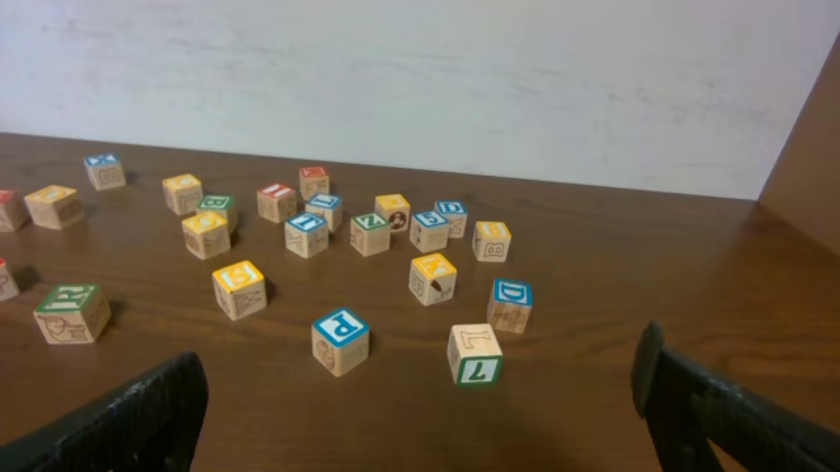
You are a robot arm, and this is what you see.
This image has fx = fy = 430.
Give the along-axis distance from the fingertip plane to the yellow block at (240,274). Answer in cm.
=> The yellow block at (240,274): 21.6 cm.
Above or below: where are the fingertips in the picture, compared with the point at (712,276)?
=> The fingertips appear below the point at (712,276) in the picture.
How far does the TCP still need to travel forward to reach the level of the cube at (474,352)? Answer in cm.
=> 15.7 cm ahead.
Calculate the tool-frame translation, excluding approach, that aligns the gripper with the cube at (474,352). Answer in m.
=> The in-plane displacement from the gripper axis to the cube at (474,352) amounts to 0.039 m to the right and 0.121 m down.
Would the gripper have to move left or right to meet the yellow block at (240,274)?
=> Left, judging by the image.
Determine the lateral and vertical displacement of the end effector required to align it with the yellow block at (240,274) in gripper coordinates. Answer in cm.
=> It's 13.8 cm to the left and 9.6 cm down.
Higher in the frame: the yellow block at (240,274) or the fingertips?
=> The yellow block at (240,274) is higher in the frame.
